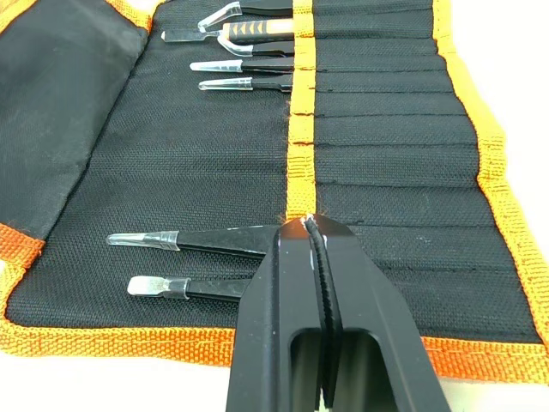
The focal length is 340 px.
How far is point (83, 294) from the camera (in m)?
0.109
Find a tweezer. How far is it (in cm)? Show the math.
Position in the image: (280, 83)
Edge pixels: (199, 83), (292, 83)
Apparent size = 292 - 199 = 93 px
Actual size ≈ 4.5 cm
Distance = focal length × actual size / apparent size = 340 × 4.5 / 93 = 16.5 cm
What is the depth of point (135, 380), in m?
0.095
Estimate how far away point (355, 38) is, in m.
0.169
